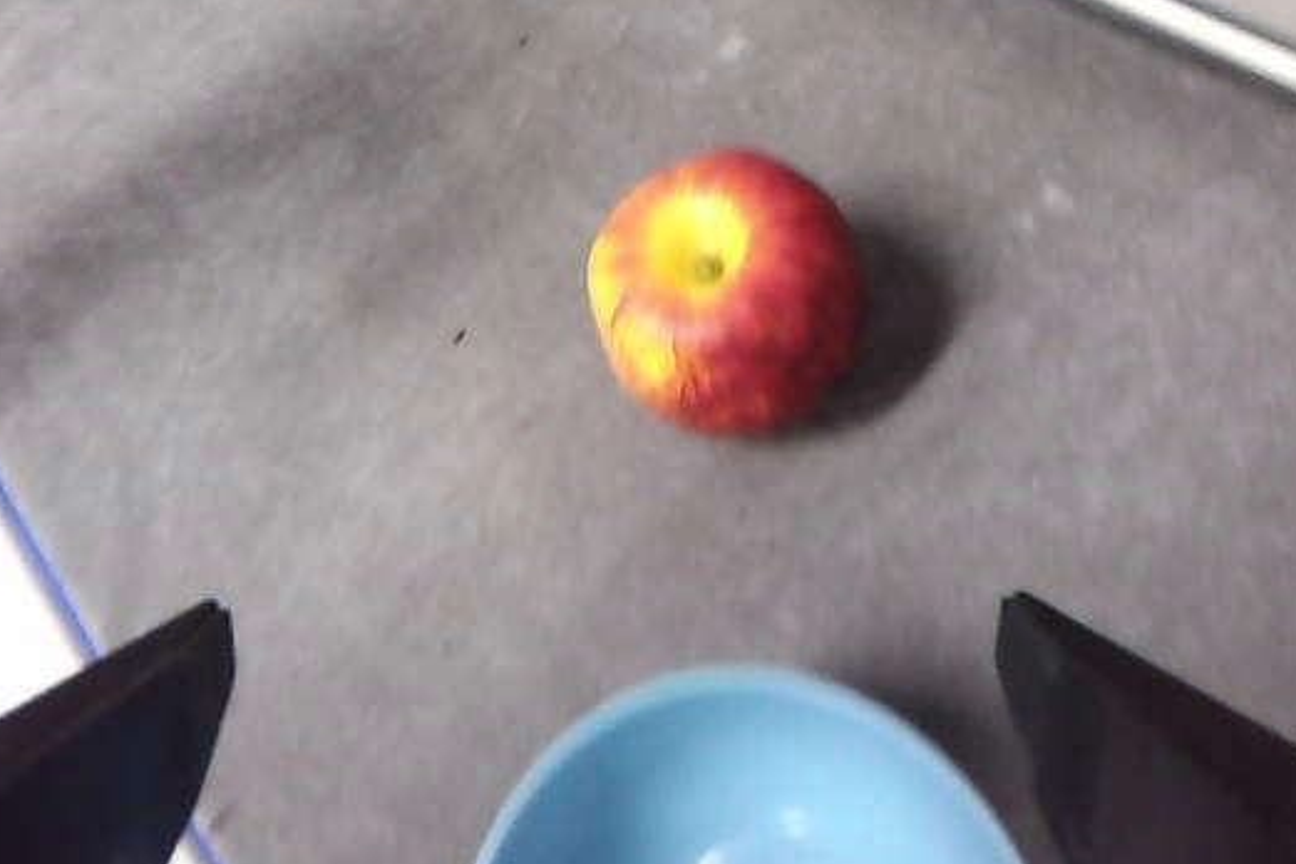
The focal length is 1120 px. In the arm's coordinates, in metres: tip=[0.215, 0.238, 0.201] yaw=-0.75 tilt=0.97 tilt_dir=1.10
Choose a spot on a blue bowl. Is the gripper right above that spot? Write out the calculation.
Blue bowl: pixel (741, 813)
Spot straight below the gripper: (876, 845)
Error right in the image: about -0.032 m
Error up in the image: about 0.009 m
Image right, in the arm's axes = (cos(yaw), sin(yaw)) = (cos(-0.75), sin(-0.75)) = (0.732, -0.682)
Image up, in the arm's axes = (-sin(yaw), cos(yaw)) = (0.682, 0.732)
Move = error right * image right + error up * image up = -0.032 * (0.732, -0.682) + 0.009 * (0.682, 0.732) = (-0.017, 0.028) m
New position = tip + move = (0.215, 0.238) + (-0.017, 0.028) = (0.198, 0.266) m
Distance to move = sqrt((-0.017)^2 + 0.028^2) = 0.033 m
Lined up (within 0.02 m)? 0.033 >= 0.02, so no
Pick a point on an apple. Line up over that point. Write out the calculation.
Apple: pixel (726, 266)
Spot straight below the gripper: (876, 845)
Error right in the image: about -0.013 m
Error up in the image: about 0.127 m
Image right, in the arm's axes = (cos(yaw), sin(yaw)) = (cos(-0.75), sin(-0.75)) = (0.732, -0.682)
Image up, in the arm's axes = (-sin(yaw), cos(yaw)) = (0.682, 0.732)
Move = error right * image right + error up * image up = -0.013 * (0.732, -0.682) + 0.127 * (0.682, 0.732) = (0.077, 0.102) m
New position = tip + move = (0.215, 0.238) + (0.077, 0.102) = (0.292, 0.340) m
Distance to move = sqrt(0.077^2 + 0.102^2) = 0.128 m
Already lined up (within 0.02 m)? 0.128 >= 0.02, so no
